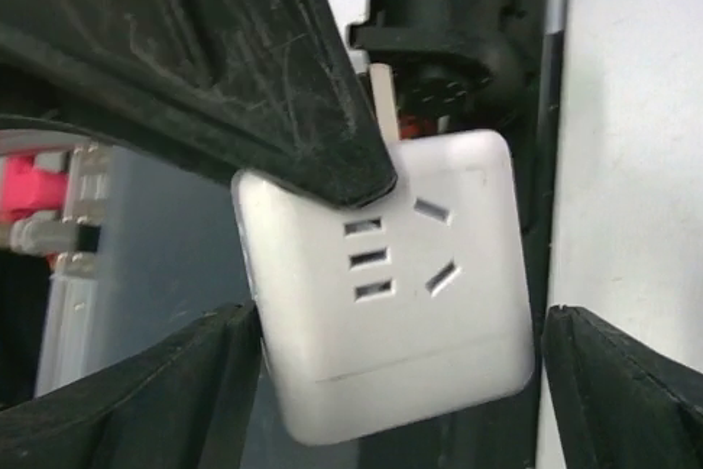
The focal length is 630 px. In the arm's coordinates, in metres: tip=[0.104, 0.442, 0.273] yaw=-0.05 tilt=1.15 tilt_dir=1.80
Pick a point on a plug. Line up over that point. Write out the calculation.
Plug: pixel (386, 281)
Spot straight below the gripper: (402, 314)
Error right in the image ≈ 0.012 m (as if seen from straight overhead; perspective puts the point's pixel left of the landing spot)
Error up in the image ≈ 0.005 m
Image right, in the arm's axes = (cos(yaw), sin(yaw)) = (cos(-0.05), sin(-0.05)) = (0.999, -0.050)
Image up, in the arm's axes = (-sin(yaw), cos(yaw)) = (0.050, 0.999)
Move = error right × image right + error up × image up = 0.012 × (0.999, -0.050) + 0.005 × (0.050, 0.999) = (0.012, 0.004) m
Goal = tip + move = (0.104, 0.442) + (0.012, 0.004) = (0.116, 0.446) m
Distance to move = √(0.012² + 0.004²) = 0.013 m
Already lined up (within 0.02 m)? 0.013 < 0.02, so yes
